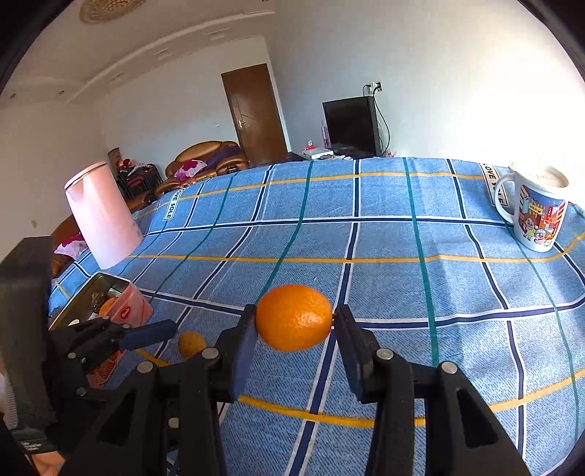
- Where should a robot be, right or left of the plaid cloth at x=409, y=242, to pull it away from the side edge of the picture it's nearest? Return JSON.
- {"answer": "left"}
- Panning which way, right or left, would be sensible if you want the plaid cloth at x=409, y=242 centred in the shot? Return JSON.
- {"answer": "right"}
